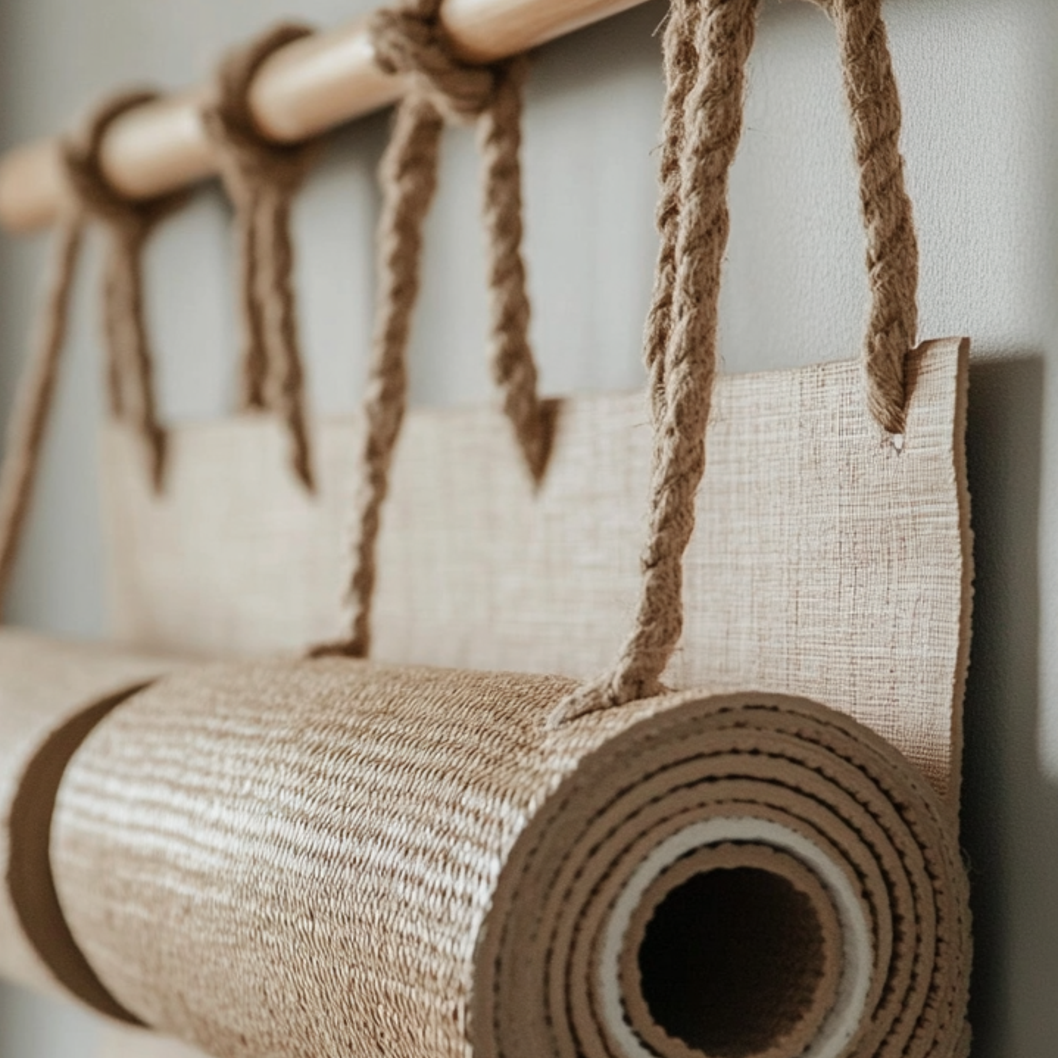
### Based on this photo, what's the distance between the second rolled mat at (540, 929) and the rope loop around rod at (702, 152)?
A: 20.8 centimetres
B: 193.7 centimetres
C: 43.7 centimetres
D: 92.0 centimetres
A: 20.8 centimetres

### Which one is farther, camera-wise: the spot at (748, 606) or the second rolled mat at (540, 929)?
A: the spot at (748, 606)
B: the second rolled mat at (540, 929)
A: the spot at (748, 606)

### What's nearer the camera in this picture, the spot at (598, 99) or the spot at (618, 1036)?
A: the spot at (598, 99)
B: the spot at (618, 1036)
B: the spot at (618, 1036)

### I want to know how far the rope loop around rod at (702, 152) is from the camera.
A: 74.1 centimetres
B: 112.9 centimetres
A: 74.1 centimetres

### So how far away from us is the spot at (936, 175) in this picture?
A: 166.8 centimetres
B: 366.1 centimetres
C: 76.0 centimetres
C: 76.0 centimetres

